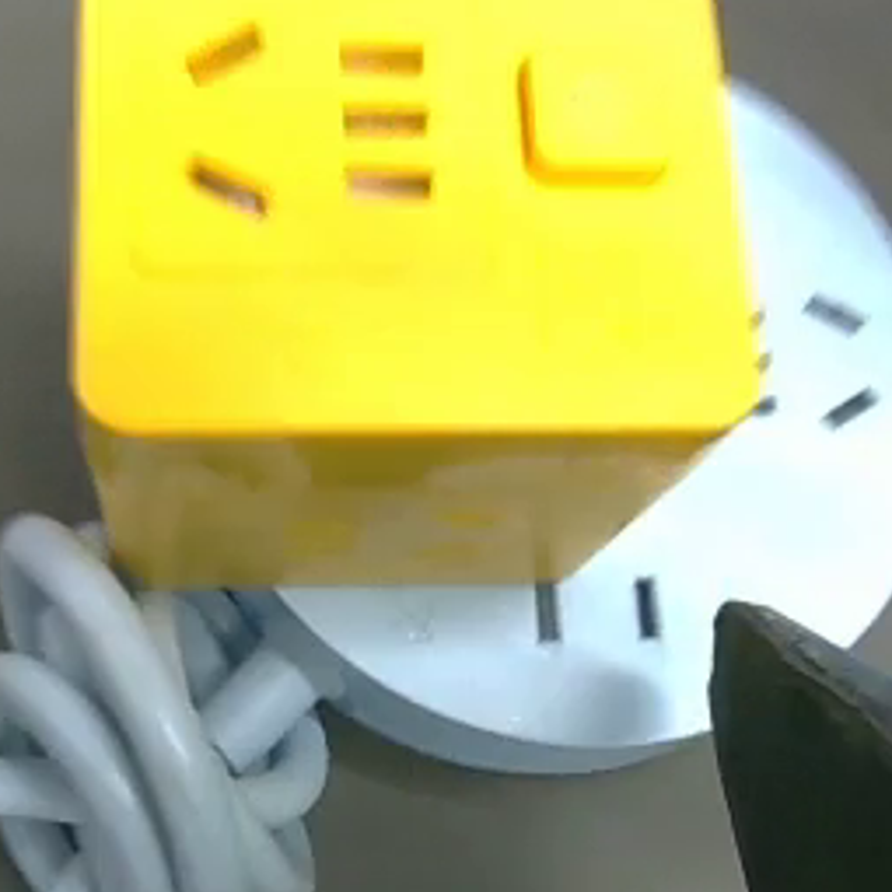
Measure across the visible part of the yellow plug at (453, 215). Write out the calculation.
Actual size ≈ 5.7 cm
Edges: (78, 215), (736, 215)
Size in the image = 736 - 78 = 658 px
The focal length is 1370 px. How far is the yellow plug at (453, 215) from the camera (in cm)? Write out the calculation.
Depth = focal length * actual size / size in the image = 1370 * 5.7 / 658 = 11.9 cm
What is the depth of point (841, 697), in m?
0.11
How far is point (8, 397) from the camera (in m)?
0.20
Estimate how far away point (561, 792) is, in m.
0.19
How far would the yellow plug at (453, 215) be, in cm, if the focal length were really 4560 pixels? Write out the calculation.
Depth = focal length * actual size / size in the image = 4560 * 5.7 / 658 = 39.5 cm
